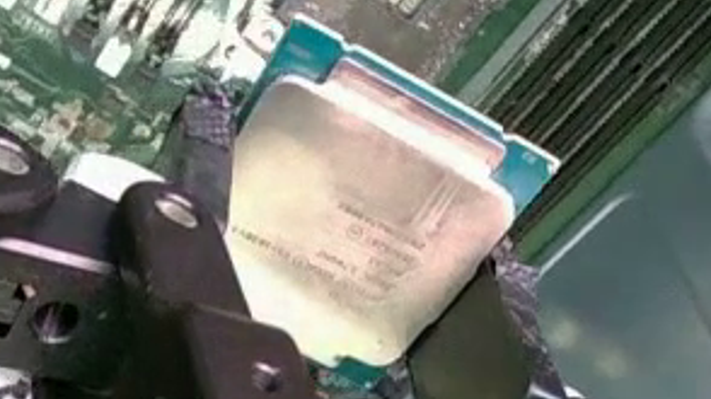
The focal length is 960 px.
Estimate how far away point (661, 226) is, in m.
0.27
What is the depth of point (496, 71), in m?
0.28
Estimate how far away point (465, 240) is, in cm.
14.5
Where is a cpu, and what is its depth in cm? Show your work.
Location: (380, 216)
Edge pixels: (232, 140), (465, 278)
Size in pixels = √((465 − 232)² + (278 − 140)²) = 271 px
Actual size ≈ 4.2 cm
Distance = focal length × actual size ÷ size in pixels = 960 × 4.2 ÷ 271 = 14.9 cm
